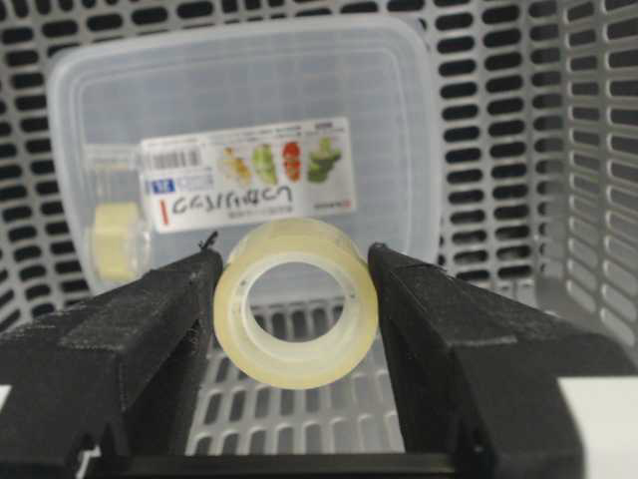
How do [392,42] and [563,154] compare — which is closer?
[392,42]

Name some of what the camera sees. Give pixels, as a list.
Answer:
- cellophane tape [296,302]
- clear rectangular food container [249,99]

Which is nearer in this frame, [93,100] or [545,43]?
[93,100]

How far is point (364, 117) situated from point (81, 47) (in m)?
0.16

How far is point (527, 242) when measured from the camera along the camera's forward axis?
439 millimetres

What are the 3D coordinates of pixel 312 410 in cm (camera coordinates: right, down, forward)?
(0.3, 10.5, 38.1)

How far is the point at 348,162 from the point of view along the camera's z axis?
0.35 metres

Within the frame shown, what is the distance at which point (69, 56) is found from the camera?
33.9cm

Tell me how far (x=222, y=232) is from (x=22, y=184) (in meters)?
0.16

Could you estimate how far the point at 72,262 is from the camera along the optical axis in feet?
1.44

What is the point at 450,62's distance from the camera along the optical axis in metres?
0.41

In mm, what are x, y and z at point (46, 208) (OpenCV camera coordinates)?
(-178, -19, 432)

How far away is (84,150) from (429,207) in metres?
0.20

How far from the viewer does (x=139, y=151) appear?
13.79 inches

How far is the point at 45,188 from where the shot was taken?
430 mm

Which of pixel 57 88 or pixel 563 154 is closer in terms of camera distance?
pixel 57 88

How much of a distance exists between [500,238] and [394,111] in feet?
0.49

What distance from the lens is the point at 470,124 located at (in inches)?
16.56
